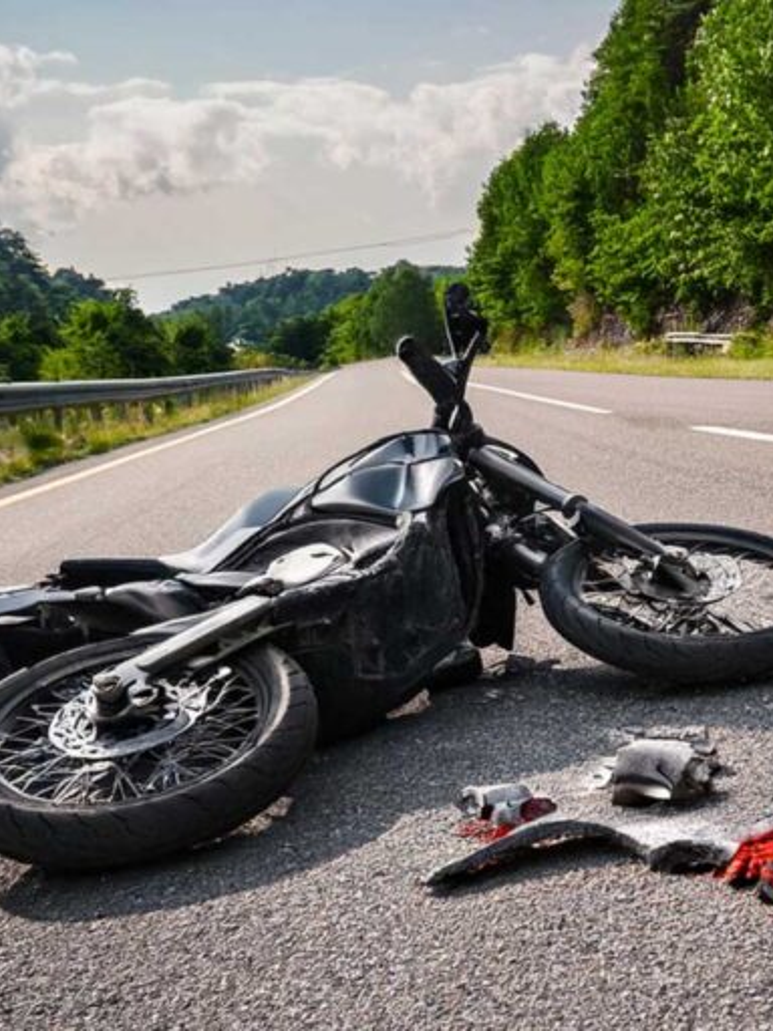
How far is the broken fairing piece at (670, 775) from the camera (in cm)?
234.6
